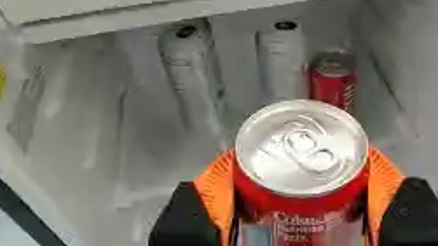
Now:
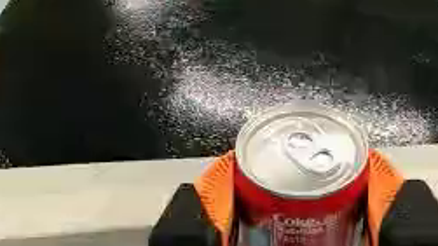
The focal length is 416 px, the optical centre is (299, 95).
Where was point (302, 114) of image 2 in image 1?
moved
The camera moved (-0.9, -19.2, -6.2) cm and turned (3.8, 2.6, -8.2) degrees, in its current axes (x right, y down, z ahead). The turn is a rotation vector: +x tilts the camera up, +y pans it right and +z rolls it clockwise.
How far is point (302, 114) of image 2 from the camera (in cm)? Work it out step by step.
Match in image 1: it moved, so can't triangulate
Depth ≈ 17.8 cm
